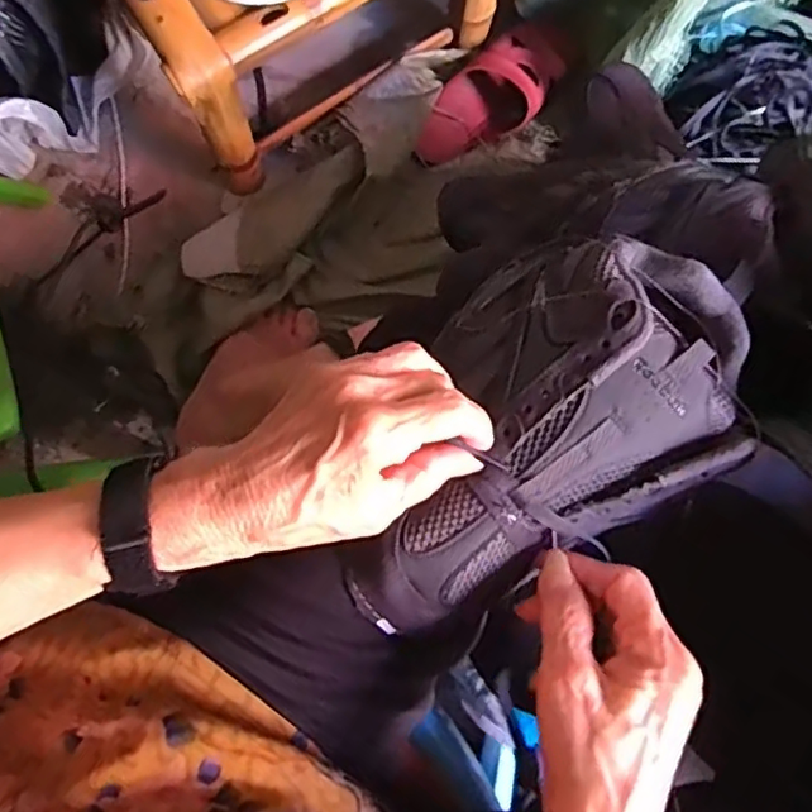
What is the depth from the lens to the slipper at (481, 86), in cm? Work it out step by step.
Edges: (423, 163), (557, 36)
Physical size across the line of sight ≈ 21.3 cm
Apparent size = sqrt((557 - 423)^2 + (163 - 36)^2) = 185 px
Focal length ≈ 710 px
Depth = focal length * physical size / apparent size = 710 * 21.3 / 185 = 81.7 cm
